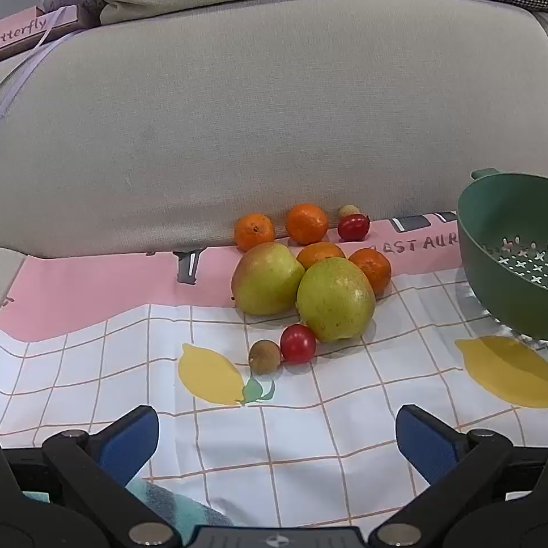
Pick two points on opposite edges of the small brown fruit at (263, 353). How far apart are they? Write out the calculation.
Real size ≈ 2.8 cm
Endpoints: (262, 340), (267, 374)
Size in the image = √((267 − 262)² + (374 − 340)²) = 34 px
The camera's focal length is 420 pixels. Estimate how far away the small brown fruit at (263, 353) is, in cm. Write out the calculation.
Depth = focal length × real size / size in the image = 420 × 2.8 / 34 = 34.6 cm
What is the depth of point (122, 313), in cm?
38.9
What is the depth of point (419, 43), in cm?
42.5
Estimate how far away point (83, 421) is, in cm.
30.0
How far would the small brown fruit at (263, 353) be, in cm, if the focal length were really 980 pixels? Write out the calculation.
Depth = focal length × real size / size in the image = 980 × 2.8 / 34 = 80.7 cm
